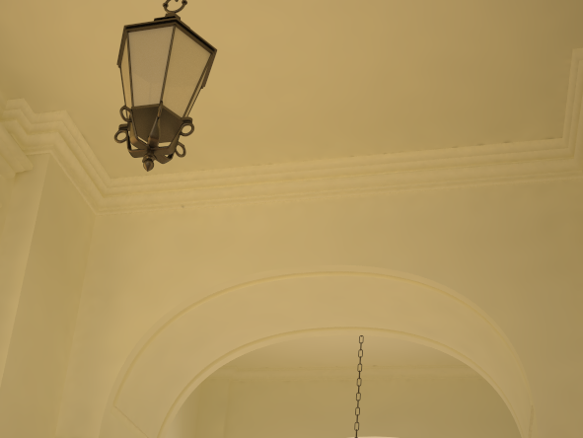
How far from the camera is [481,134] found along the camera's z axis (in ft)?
25.1

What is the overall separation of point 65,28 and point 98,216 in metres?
2.18

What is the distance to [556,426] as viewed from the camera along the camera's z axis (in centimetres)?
648

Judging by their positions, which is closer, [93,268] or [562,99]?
[562,99]

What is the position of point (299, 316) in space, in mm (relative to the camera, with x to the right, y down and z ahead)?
(83, 943, 8502)

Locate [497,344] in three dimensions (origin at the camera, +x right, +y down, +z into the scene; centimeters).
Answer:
(172, 105, 733)

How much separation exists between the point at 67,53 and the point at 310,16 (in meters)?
1.95

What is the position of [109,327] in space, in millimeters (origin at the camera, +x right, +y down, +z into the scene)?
(-1668, 968, 7804)

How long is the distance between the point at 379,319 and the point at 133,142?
4.88 metres

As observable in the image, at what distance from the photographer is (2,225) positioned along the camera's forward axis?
7.38m

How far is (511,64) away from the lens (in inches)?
275

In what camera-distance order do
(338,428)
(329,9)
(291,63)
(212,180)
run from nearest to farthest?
(329,9), (291,63), (212,180), (338,428)

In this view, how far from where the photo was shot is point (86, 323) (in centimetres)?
788

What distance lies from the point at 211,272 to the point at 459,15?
2.94m

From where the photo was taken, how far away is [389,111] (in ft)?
24.6

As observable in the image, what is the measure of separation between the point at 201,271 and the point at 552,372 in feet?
10.3

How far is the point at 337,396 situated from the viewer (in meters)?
11.8

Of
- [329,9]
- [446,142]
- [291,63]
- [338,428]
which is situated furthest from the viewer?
[338,428]

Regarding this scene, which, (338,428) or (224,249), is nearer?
(224,249)

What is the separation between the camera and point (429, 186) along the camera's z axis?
25.8 ft

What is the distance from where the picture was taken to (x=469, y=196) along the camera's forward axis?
25.4 feet

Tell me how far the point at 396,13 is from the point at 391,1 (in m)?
0.11
